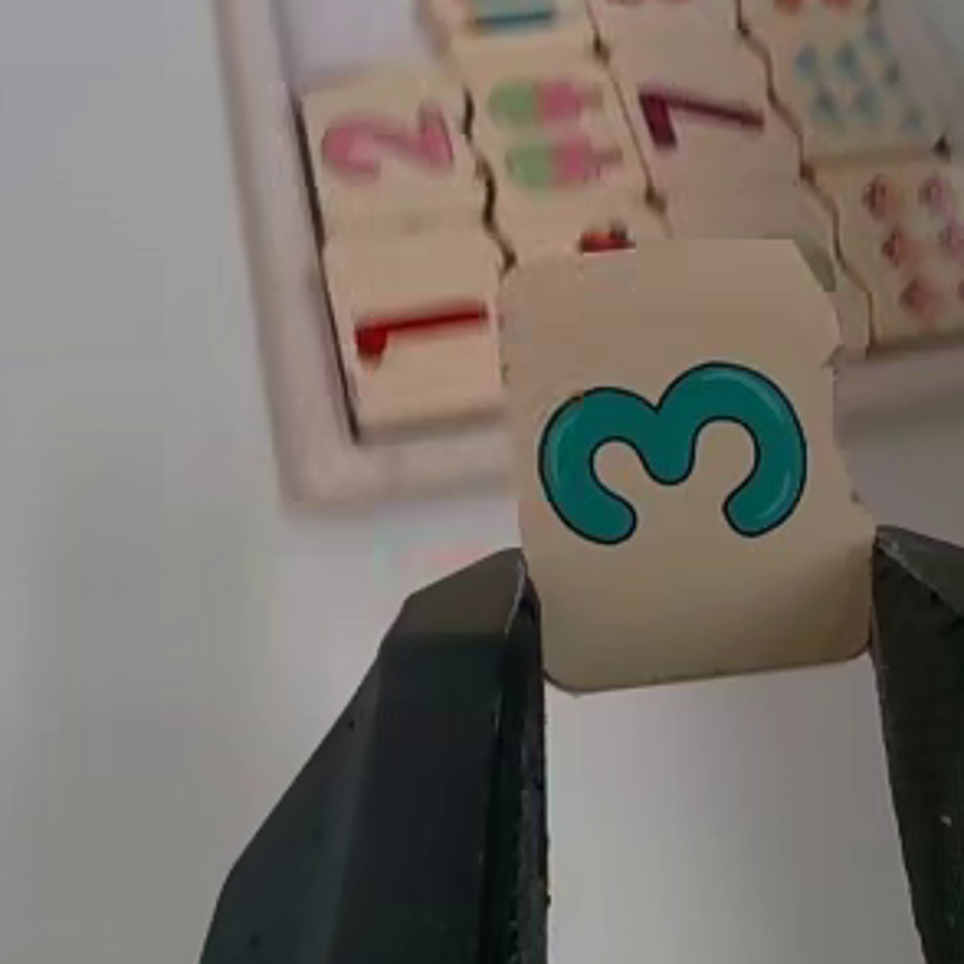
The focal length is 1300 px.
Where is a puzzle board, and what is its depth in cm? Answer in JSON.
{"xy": [667, 40], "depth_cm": 23.8}
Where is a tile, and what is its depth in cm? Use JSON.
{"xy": [411, 300], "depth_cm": 20.4}
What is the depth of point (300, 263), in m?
0.208
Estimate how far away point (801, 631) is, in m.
0.096
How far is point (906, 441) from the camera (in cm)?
20.4
